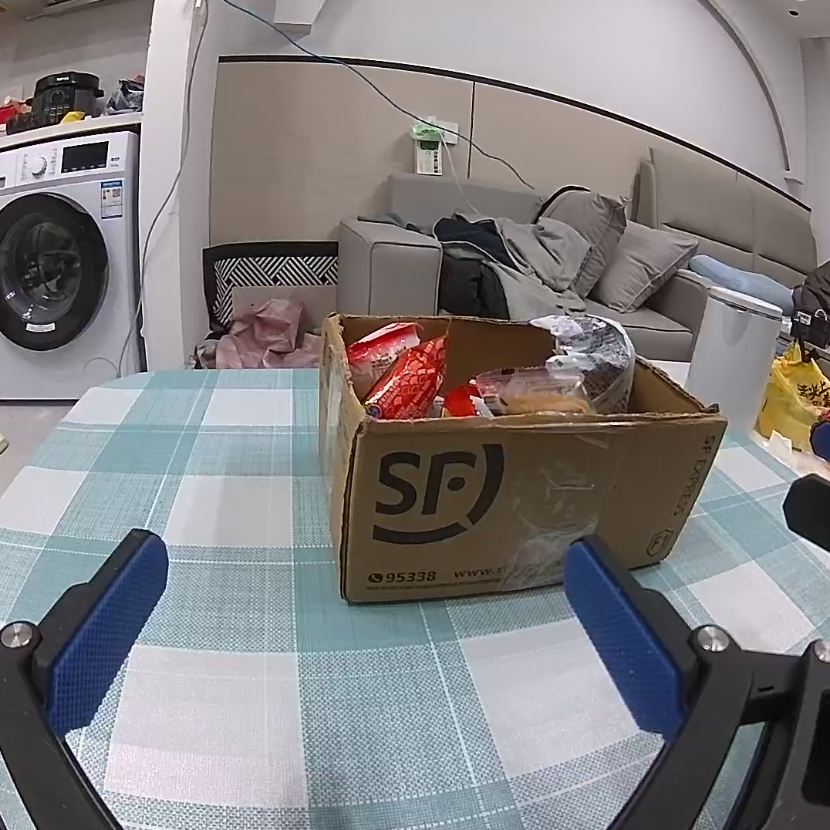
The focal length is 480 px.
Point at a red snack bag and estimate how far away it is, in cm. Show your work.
Pixel: (405, 392)
Edges: (393, 366), (435, 395)
Apparent size = √((435 − 393)² + (395 − 366)²) = 51 px
Real size ≈ 3.1 cm
Depth = focal length × real size ÷ apparent size = 480 × 3.1 ÷ 51 = 29.2 cm
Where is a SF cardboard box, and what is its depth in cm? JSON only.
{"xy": [439, 507], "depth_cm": 23.8}
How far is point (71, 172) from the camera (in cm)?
123.7
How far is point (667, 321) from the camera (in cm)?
175.7
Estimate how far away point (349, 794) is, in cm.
15.8
